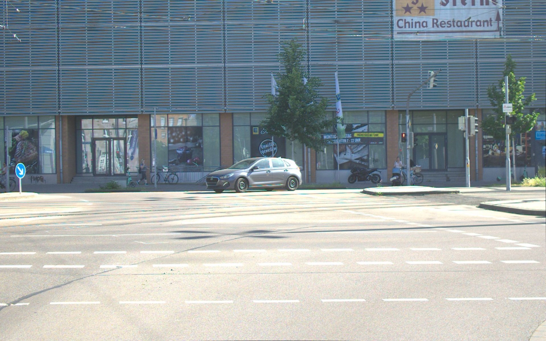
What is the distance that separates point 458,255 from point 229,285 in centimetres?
459

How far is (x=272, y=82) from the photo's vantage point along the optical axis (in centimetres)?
6239

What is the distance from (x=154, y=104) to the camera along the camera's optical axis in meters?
62.8

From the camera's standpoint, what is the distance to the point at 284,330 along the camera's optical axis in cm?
863

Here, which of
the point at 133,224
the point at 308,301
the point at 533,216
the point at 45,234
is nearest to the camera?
the point at 308,301

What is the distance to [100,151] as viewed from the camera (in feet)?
215

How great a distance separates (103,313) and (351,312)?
95.7 inches

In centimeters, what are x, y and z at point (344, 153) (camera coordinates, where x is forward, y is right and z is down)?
(6289, 471, -86)

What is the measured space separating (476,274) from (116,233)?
7896mm

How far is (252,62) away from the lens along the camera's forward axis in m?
62.4

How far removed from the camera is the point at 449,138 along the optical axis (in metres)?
64.7

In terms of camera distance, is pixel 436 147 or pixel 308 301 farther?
pixel 436 147

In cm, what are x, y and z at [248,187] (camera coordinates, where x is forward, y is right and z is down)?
(3989, -94, 84)

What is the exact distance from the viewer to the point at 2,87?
63.2 meters

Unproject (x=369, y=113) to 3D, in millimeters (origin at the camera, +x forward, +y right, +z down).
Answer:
(62846, 6351, -3438)

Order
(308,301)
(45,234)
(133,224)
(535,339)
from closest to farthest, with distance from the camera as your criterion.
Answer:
(535,339) → (308,301) → (45,234) → (133,224)

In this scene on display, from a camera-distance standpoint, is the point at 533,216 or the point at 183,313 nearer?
the point at 183,313

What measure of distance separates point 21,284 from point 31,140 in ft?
177

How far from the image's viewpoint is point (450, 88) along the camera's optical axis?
62.1m

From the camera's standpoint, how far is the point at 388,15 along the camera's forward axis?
204 ft

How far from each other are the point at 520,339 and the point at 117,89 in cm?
5604

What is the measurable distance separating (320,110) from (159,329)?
45.5 m

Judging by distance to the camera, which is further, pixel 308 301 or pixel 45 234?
pixel 45 234
